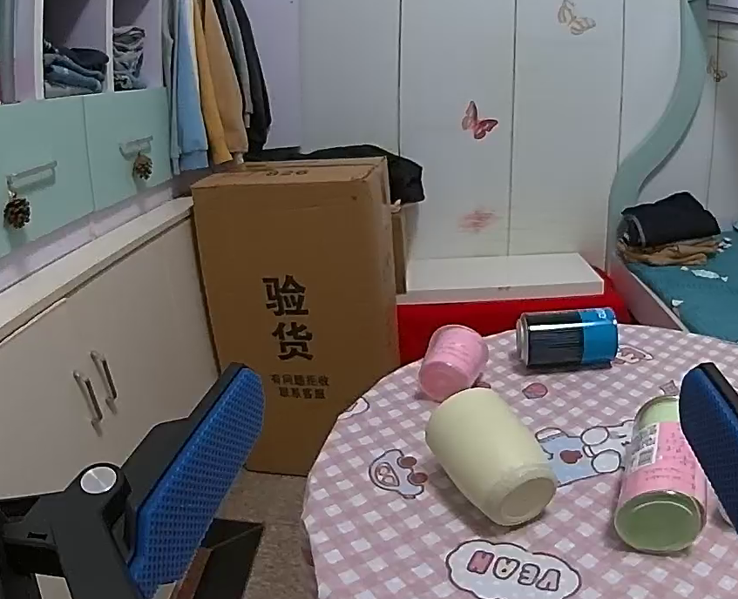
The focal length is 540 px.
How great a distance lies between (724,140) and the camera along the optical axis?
1618 millimetres

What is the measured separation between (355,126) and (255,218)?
752 mm

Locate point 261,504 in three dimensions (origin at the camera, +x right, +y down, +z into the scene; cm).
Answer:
(-30.6, 55.8, 136.4)

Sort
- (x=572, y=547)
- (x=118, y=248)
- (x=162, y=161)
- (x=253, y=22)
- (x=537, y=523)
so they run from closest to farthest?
(x=572, y=547)
(x=537, y=523)
(x=118, y=248)
(x=162, y=161)
(x=253, y=22)

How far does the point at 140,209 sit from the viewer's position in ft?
3.88

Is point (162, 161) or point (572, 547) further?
point (162, 161)

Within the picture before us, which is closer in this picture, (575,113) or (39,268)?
(39,268)

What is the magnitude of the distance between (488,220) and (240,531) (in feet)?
4.30

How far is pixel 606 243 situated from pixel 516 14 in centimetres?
90.5

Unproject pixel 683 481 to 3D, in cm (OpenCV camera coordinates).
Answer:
(20.8, 13.6, 31.0)

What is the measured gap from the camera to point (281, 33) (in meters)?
1.60

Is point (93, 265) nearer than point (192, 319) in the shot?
Yes

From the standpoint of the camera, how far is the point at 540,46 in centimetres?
159.7

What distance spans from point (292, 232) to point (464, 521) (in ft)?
2.89

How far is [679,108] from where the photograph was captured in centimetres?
158.7

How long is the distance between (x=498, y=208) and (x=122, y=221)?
4.145 feet

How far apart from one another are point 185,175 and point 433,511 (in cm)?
120.8

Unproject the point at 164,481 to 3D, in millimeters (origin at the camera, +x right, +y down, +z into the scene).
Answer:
(-36, 31, 83)

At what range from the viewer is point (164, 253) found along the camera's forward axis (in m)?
1.11

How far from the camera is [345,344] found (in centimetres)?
128.6

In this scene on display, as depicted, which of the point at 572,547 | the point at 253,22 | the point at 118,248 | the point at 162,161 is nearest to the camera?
the point at 572,547

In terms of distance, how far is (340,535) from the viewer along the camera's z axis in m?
0.40

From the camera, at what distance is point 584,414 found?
506 mm
